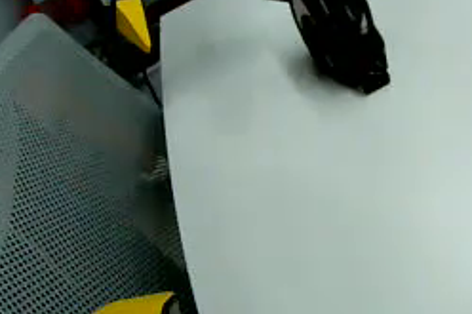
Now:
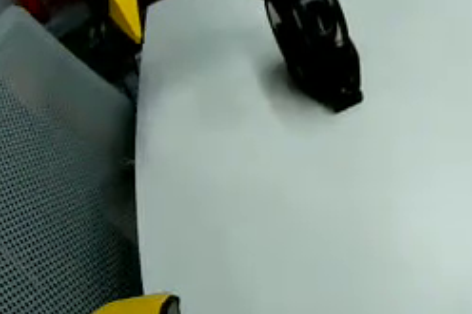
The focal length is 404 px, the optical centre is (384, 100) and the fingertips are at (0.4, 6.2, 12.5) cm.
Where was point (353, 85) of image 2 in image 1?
[380, 67]
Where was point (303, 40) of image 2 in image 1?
[331, 27]
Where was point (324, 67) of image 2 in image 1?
[351, 52]
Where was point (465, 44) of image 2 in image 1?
out of view
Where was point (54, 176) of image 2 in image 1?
[85, 176]
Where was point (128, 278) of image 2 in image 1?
[166, 276]
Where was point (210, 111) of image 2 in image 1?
[239, 104]
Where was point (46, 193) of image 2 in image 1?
[78, 191]
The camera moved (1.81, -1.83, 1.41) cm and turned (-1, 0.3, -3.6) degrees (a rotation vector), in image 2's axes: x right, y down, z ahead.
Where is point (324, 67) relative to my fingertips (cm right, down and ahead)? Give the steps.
In image 1: (351, 52)
Lens distortion: small
Without the rotation = (351, 52) rotated by (1, -0.3, 3.6) degrees = (352, 43)
Disparity in x = 352 - 324 = 28 px
Pixels from centre = 352 - 384 = -32 px
Depth = (focal length * move right - pixels from centre * move ahead) / disparity = (404 * 1.81 - (-32) * 1.41) / 28 = (731.24 - (-45.12)) / 28 = 776.36 / 28 = 27.7 cm
Right of the camera = (x - centre x) * depth / focal length = (324 - 384) * 27.7 / 404 = -4.1 cm
Down from the camera = (y - centre y) * depth / focal length = (67 - 100) * 27.7 / 404 = -2.3 cm
Offset = (right, down, depth) - fingertips = (-4.1, -2.3, 27.7) - (0.4, 6.2, 12.5) = (-4.5, -8.5, 15.2) cm
Would the fingertips close on that exact spot? no
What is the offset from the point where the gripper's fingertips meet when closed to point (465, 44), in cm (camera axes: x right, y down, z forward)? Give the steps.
In image 1: out of view, so can't triangulate
Estimated depth ≈ 32.6 cm
Right of the camera ≈ 6.7 cm
Down from the camera ≈ -4.6 cm
Offset = (right, down, depth) - fingertips = (6.7, -4.6, 32.6) - (0.4, 6.2, 12.5) = (6.3, -10.8, 20.1) cm
Would the fingertips close on that exact spot? no
